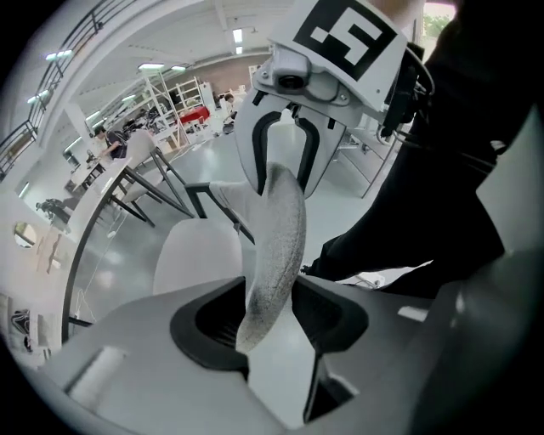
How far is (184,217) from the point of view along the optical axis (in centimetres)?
124.5

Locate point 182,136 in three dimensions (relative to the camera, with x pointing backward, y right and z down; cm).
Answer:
(-246.1, -206.3, -193.0)

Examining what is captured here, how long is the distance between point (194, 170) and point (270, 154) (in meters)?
1.199

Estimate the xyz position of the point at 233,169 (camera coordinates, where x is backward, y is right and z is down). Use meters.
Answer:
(-1.636, -0.461, -0.625)

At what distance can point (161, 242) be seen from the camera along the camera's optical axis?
1.089 meters

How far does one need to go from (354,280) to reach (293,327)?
1.792 feet

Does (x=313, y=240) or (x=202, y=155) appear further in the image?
(x=202, y=155)

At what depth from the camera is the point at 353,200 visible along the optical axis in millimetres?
1147

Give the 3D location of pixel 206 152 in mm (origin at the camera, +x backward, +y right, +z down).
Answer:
(-2036, -1088, -1140)

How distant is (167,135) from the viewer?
2140mm

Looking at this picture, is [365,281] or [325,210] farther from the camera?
[325,210]

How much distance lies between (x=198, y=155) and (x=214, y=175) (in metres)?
0.832

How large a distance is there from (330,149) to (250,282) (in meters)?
0.991

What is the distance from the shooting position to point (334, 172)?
141.9cm

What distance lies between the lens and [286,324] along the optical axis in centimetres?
70.5

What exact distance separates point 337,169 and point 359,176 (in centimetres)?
29.2

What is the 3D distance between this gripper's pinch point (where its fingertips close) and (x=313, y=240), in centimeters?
95.3

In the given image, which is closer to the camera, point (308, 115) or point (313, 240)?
point (308, 115)

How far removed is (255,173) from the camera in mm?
126

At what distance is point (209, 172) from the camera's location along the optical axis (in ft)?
5.425

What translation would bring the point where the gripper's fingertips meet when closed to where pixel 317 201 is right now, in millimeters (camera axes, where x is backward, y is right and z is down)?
(-1075, 475, -189)

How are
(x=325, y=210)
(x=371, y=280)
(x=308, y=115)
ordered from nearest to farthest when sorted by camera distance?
1. (x=308, y=115)
2. (x=371, y=280)
3. (x=325, y=210)

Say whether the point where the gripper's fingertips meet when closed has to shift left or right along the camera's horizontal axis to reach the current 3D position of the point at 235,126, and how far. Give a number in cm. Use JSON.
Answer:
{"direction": "left", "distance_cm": 3.8}

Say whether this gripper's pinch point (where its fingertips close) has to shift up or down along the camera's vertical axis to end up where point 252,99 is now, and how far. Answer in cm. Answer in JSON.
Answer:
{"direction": "up", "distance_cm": 15.8}

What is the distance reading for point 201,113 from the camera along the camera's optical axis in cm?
257.5

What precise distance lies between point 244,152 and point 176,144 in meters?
3.377

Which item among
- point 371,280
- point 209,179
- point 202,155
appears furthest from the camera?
point 202,155
